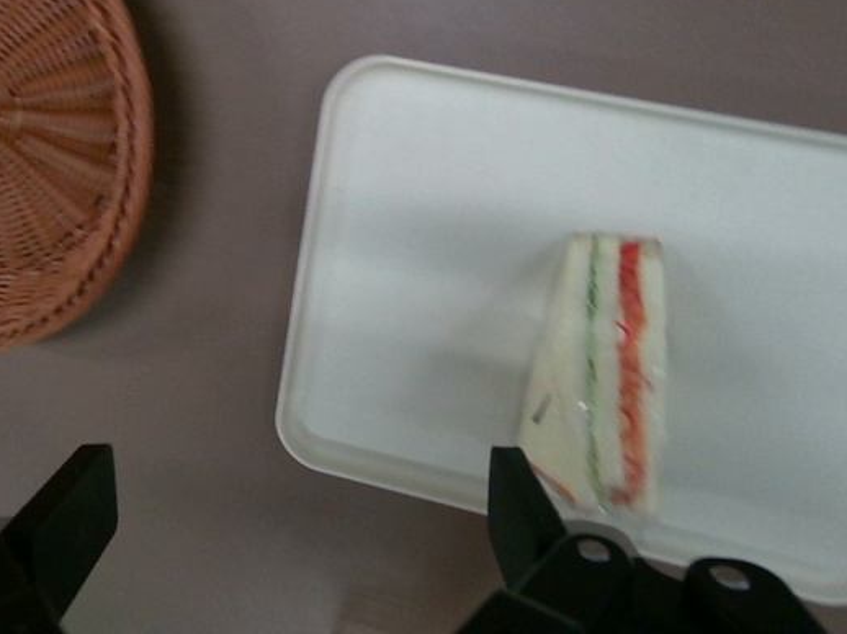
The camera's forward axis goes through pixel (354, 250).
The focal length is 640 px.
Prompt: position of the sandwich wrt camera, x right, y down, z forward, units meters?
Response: 0.143, 0.070, 0.370

